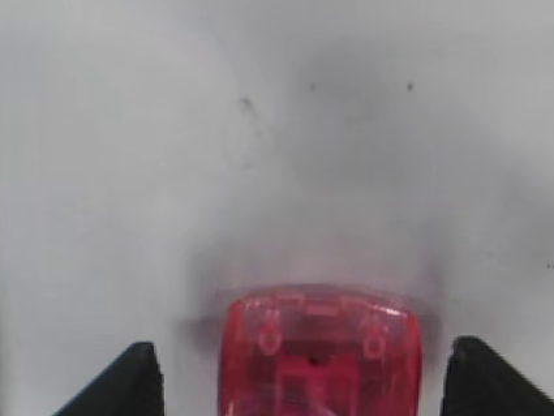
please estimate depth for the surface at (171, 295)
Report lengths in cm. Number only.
12.7
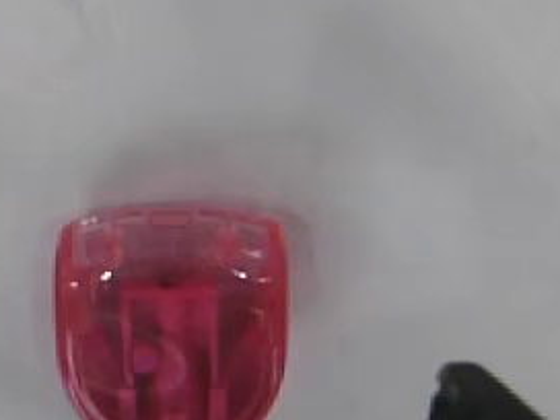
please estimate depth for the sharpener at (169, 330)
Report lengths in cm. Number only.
15.6
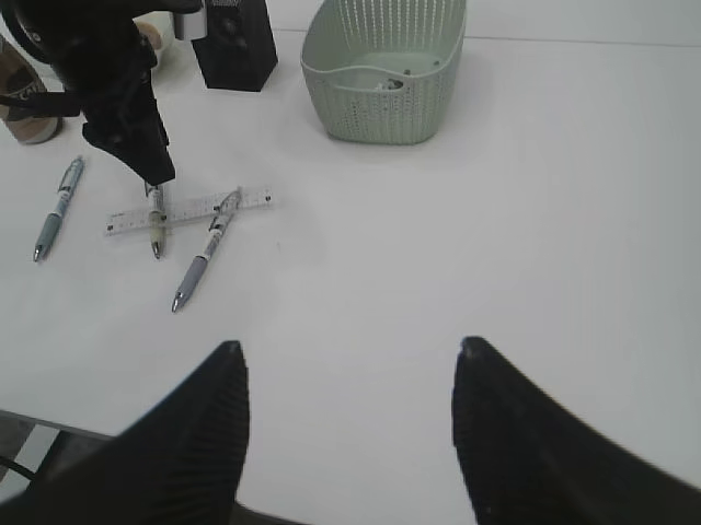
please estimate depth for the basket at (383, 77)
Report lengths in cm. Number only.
52.0
